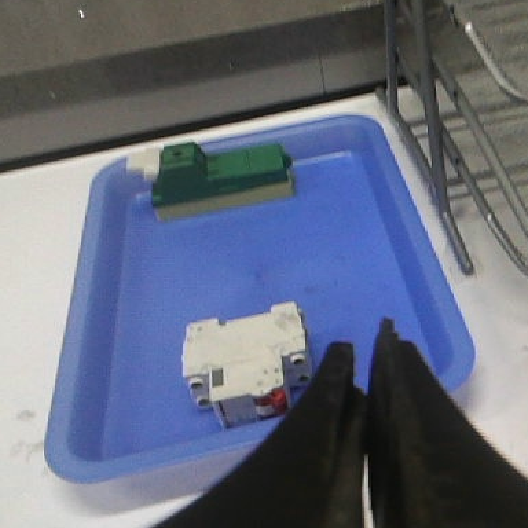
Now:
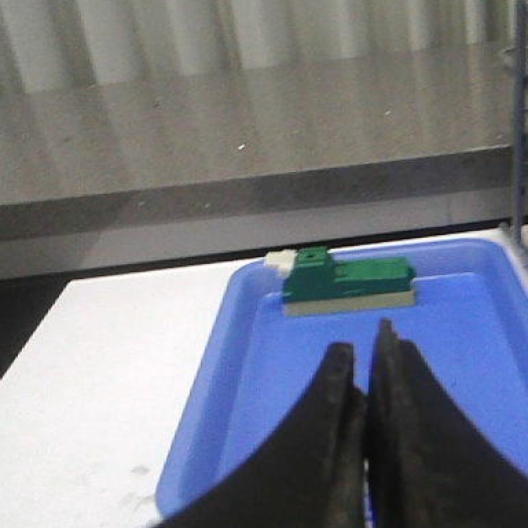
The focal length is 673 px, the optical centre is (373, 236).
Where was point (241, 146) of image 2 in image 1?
[83, 11]
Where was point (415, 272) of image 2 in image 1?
[292, 159]
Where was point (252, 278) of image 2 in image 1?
[116, 184]
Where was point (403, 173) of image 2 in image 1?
[269, 42]
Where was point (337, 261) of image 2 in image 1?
[208, 155]
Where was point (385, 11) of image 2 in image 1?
out of view
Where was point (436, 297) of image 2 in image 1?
[314, 184]
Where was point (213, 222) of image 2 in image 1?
[63, 111]
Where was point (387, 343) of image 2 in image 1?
on the gripper
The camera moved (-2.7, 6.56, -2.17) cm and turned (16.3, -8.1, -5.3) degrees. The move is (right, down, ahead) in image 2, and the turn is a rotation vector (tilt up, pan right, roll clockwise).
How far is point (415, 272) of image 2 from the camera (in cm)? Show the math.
Match in image 1: (292, 159)
Lens distortion: small
Without the rotation = (292, 159) rotated by (-16.3, 8.1, 5.3) degrees = (386, 349)
Disparity in y = 349 - 272 = 77 px
Pixels from centre = 349 - 236 = 113 px
Depth = (focal length × move down - pixels from centre × move ahead) / disparity = (673 × 6.56 - 113 × (-2.17)) / 77 = (4414.88 - (-245.21)) / 77 = 4660.09 / 77 = 60.5 cm
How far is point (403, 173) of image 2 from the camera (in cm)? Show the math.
Match in image 1: (269, 42)
Lens distortion: small
Without the rotation = (269, 42) rotated by (-16.3, 8.1, 5.3) degrees = (376, 236)
Disparity in y = 236 - 173 = 63 px
Pixels from centre = 236 - 236 = 0 px
Depth = (focal length × move down - pixels from centre × move ahead) / disparity = (673 × 6.56 - 0 × (-2.17)) / 63 = (4414.88 - 0) / 63 = 4414.88 / 63 = 70.1 cm
